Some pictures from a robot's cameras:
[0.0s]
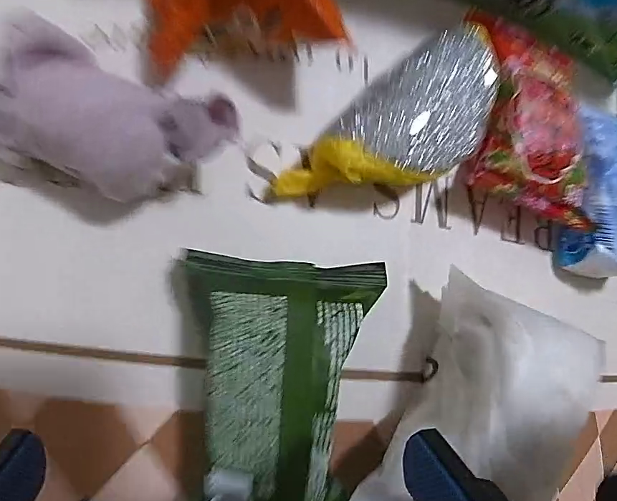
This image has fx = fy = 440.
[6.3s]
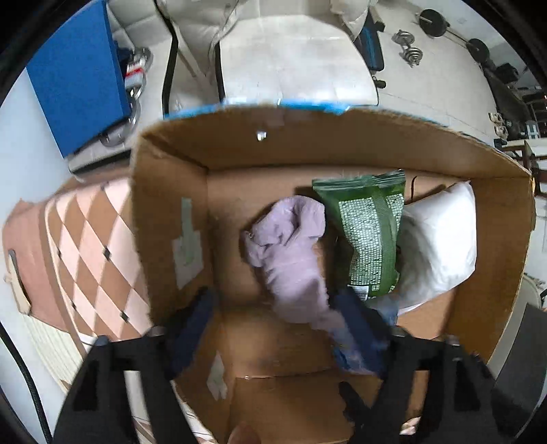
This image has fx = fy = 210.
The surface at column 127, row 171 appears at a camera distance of 17 centimetres.
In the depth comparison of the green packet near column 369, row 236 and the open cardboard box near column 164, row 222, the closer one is the open cardboard box.
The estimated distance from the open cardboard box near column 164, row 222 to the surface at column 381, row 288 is 16 centimetres.
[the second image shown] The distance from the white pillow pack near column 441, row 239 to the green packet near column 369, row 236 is 7 centimetres.
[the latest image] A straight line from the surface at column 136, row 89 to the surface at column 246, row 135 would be 58 centimetres long.
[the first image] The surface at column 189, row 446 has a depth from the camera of 17 centimetres.
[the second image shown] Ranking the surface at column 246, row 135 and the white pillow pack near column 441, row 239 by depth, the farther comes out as the white pillow pack near column 441, row 239.
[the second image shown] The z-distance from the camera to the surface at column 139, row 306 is 19 centimetres.
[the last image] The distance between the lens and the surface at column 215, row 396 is 13 centimetres.
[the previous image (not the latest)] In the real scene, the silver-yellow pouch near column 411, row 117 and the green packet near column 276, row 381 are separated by 12 centimetres, point to point.
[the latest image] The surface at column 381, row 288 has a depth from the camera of 15 centimetres.
